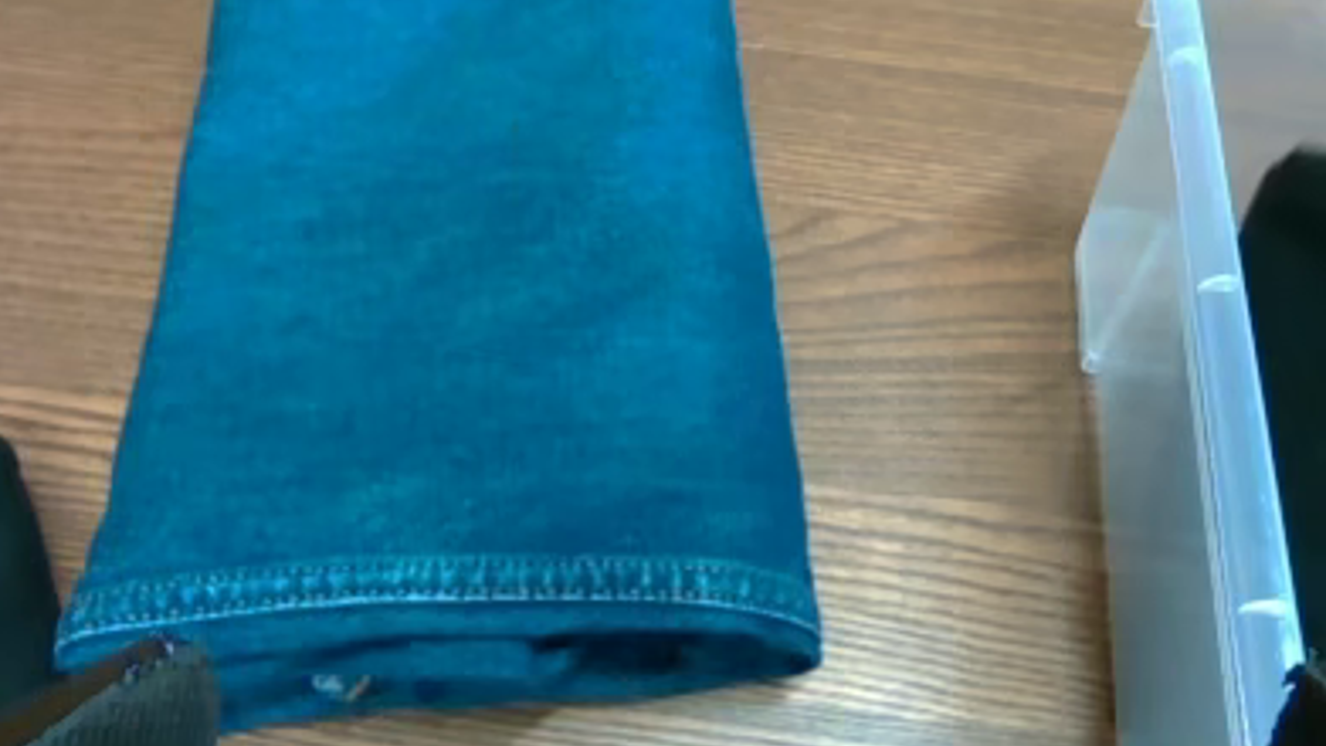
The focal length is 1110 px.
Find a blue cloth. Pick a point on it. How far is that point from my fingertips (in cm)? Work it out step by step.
Where the fingertips would meet: pixel (729, 701), depth ≈ 9.5 cm
Blue cloth: pixel (459, 489), depth ≈ 28.5 cm
Ahead = object depth - fingertip depth = 28.5 - 9.5 = 19.0 cm
Right of the fingertips ≈ -7.2 cm
Down from the fingertips ≈ 1.2 cm
Distance = √(ahead² + right² + down²) = √(19.0² + (-7.2)² + 1.2²) = 20.4 cm
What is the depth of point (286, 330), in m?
0.329
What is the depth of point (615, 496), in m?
0.288
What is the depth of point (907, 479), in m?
0.372
